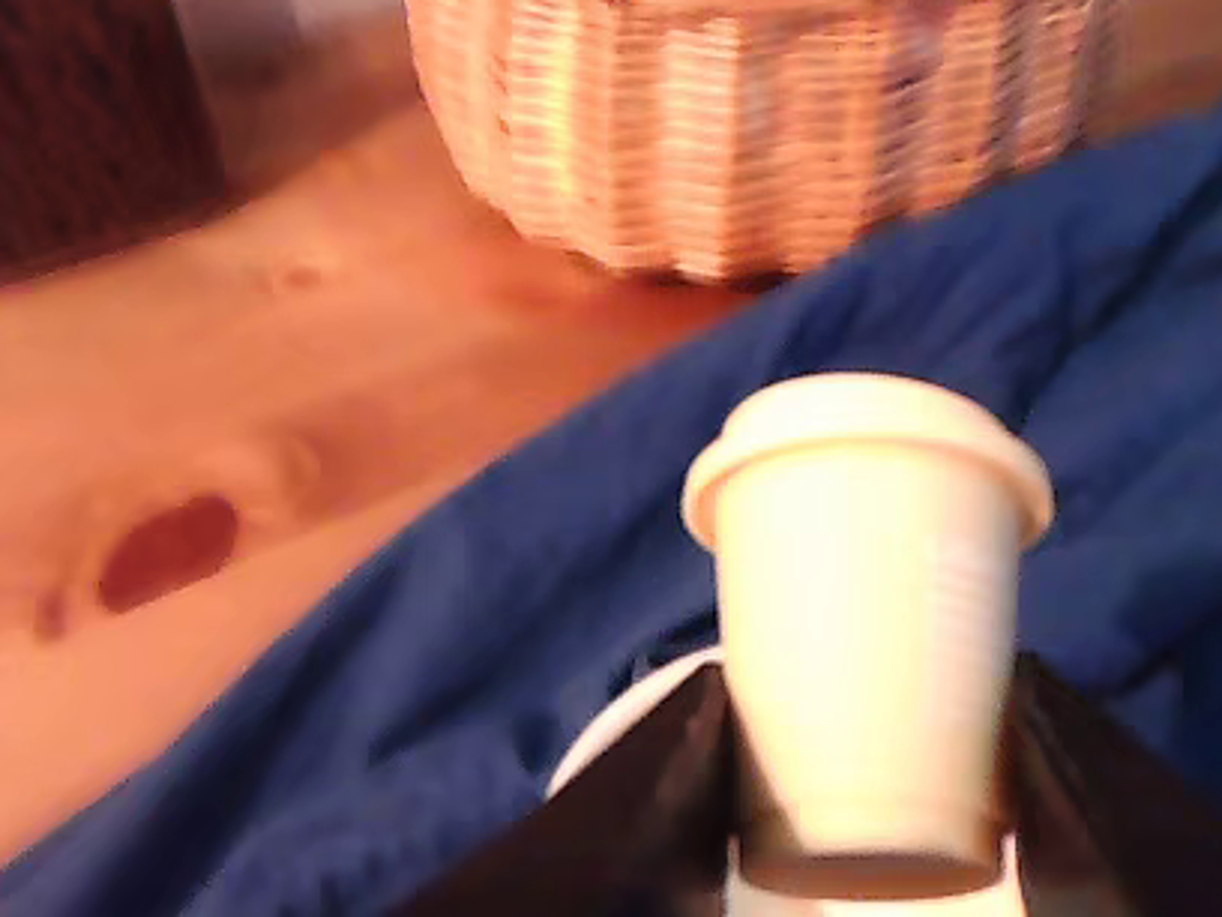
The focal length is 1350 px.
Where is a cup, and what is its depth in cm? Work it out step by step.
Location: (864, 507)
Edge pixels: (868, 376), (868, 897)
Apparent size = 897 - 376 = 521 px
True size ≈ 4.4 cm
Distance from the camera = focal length * true size / apparent size = 1350 * 4.4 / 521 = 11.4 cm
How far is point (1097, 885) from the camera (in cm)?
9.1
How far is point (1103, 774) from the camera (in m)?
0.100
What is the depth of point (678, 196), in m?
0.370
